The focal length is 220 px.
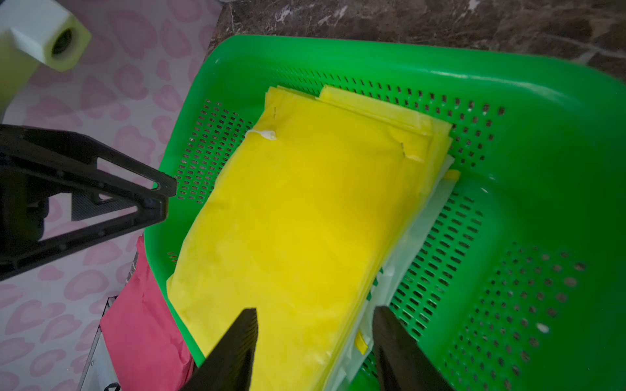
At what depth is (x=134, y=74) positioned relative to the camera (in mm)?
436

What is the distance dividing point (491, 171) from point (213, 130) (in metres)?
0.303

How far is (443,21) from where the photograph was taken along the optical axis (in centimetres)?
22.2

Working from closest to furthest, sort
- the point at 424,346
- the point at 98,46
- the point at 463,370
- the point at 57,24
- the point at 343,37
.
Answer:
the point at 57,24, the point at 463,370, the point at 424,346, the point at 343,37, the point at 98,46

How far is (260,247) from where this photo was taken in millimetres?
186

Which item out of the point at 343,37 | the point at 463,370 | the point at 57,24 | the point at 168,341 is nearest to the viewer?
the point at 57,24

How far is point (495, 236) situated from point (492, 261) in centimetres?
1.8

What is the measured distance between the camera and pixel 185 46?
0.482 metres

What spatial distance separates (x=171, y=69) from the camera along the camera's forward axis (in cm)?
47.8

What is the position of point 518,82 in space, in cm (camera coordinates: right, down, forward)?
(9.7, -5.0, 10.6)

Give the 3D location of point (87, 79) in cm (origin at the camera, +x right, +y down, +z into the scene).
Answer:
(-41.0, -19.6, 39.1)

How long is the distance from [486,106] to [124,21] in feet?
1.916

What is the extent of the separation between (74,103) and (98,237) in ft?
1.497

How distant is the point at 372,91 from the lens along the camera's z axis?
16.7 centimetres

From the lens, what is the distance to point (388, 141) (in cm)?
16.7

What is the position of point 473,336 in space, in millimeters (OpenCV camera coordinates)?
(117, 97, 162)

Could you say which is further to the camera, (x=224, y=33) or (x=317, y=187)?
(x=224, y=33)

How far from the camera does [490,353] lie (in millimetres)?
152

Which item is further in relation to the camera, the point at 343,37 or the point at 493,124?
the point at 343,37

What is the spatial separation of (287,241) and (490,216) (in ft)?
0.527

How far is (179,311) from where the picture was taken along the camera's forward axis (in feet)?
0.614

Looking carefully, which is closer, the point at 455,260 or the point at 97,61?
the point at 455,260

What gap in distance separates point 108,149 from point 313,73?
0.176 metres
